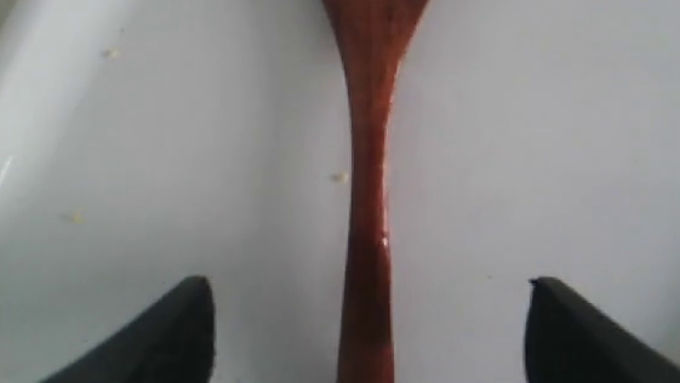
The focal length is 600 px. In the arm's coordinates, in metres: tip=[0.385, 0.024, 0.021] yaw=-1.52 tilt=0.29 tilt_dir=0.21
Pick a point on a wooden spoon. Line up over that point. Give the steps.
Wooden spoon: at (369, 200)
Going straight down, the gripper lands at: (375, 290)
Offset right in the image: about -0.002 m
Offset up in the image: about 0.021 m
Image right, in the arm's axes = (cos(yaw), sin(yaw)) = (cos(-1.52), sin(-1.52)) = (0.051, -0.999)
Image up, in the arm's axes = (-sin(yaw), cos(yaw)) = (0.999, 0.051)
Move = offset right * image right + offset up * image up = -0.002 * (0.051, -0.999) + 0.021 * (0.999, 0.051) = (0.021, 0.003) m
Goal = tip + move = (0.385, 0.024) + (0.021, 0.003) = (0.406, 0.027) m
Distance to move = sqrt(0.021^2 + 0.003^2) = 0.021 m
Lined up already (within 0.02 m)? 0.021 >= 0.02, so no
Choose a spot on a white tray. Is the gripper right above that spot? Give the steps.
White tray: at (596, 78)
Going straight down, the gripper lands at: (375, 290)
Offset right in the image: about 0.052 m
Offset up in the image: about 0.051 m
Image right, in the arm's axes = (cos(yaw), sin(yaw)) = (cos(-1.52), sin(-1.52)) = (0.051, -0.999)
Image up, in the arm's axes = (-sin(yaw), cos(yaw)) = (0.999, 0.051)
Move = offset right * image right + offset up * image up = 0.052 * (0.051, -0.999) + 0.051 * (0.999, 0.051) = (0.054, -0.049) m
Goal = tip + move = (0.385, 0.024) + (0.054, -0.049) = (0.439, -0.025) m
Distance to move = sqrt(0.054^2 + (-0.049)^2) = 0.073 m
Lined up (within 0.02 m)? 0.073 >= 0.02, so no
